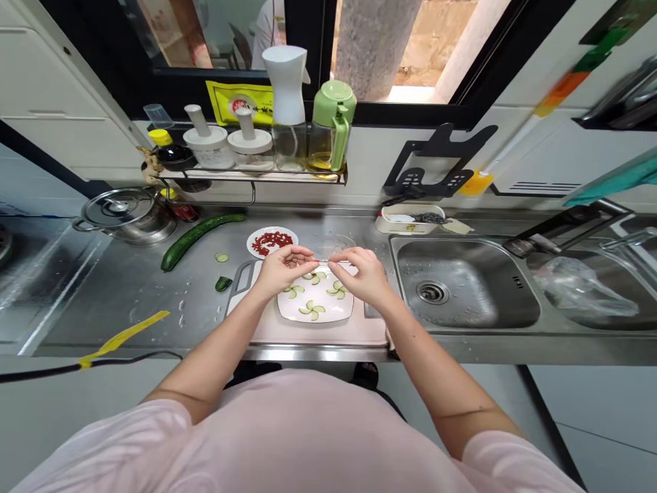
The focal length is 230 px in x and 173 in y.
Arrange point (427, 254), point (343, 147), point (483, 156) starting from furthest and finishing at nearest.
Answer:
point (427, 254) → point (483, 156) → point (343, 147)

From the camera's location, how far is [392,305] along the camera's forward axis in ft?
1.130

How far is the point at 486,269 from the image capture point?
0.851 m

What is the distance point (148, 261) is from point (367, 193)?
2.217 feet

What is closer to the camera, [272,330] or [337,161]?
[337,161]

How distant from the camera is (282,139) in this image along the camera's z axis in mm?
412

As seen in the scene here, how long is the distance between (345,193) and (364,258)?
16.80 inches

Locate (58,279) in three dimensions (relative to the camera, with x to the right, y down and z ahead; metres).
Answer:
(-0.705, 0.114, 0.550)

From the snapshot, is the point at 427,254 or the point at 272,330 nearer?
the point at 272,330

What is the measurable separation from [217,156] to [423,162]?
0.461 meters

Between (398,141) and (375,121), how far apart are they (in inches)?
5.81

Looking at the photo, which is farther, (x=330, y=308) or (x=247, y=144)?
(x=330, y=308)

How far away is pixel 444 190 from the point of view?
0.598 m

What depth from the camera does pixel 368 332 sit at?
1.788 feet

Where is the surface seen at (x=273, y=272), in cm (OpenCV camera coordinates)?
(-8.6, 5.4, 35.7)

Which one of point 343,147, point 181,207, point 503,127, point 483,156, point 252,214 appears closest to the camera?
point 343,147

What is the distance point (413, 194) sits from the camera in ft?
1.944

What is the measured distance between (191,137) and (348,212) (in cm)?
48.6

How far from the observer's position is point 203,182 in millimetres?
490

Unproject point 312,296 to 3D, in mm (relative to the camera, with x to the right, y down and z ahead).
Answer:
(-41, 163, 570)

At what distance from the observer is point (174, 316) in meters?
0.524

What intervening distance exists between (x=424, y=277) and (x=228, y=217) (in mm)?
728

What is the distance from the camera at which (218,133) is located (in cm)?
40.4
